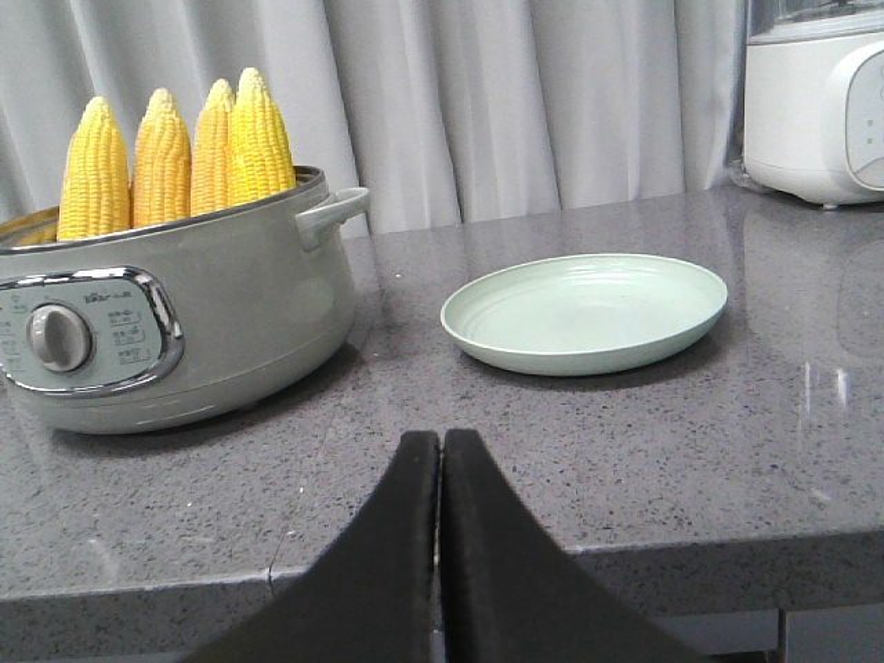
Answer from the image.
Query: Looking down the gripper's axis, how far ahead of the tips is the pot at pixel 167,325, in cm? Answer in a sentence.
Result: Along the tool axis, the pot at pixel 167,325 sits beyond the tool tip by 26.5 cm.
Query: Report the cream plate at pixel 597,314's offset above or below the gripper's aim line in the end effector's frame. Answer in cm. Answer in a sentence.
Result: The up/down move of the end effector in its own frame that lines it up with the cream plate at pixel 597,314 is 11.7 cm down.
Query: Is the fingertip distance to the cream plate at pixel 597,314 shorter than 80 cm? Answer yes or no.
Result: yes
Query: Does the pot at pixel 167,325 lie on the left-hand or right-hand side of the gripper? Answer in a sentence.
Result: With the gripper as reference, the pot at pixel 167,325 sits to the left.
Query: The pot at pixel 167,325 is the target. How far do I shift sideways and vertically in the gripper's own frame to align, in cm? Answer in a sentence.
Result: To center the pot at pixel 167,325 on the tool axis, the gripper moves 15.5 cm left and 7.9 cm down.
